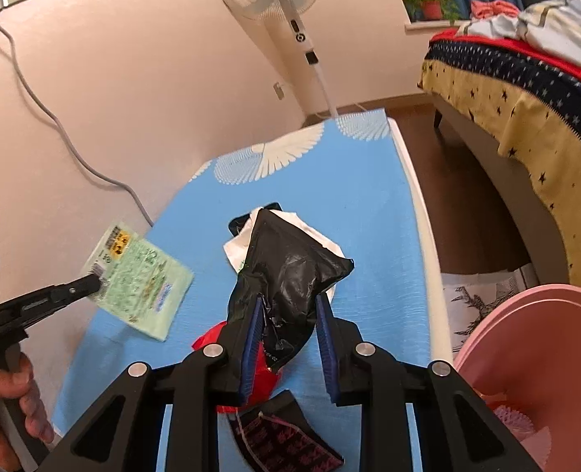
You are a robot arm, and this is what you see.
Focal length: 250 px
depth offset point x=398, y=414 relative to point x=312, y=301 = -76 mm
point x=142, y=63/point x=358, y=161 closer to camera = point x=358, y=161
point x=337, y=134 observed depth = 430 mm
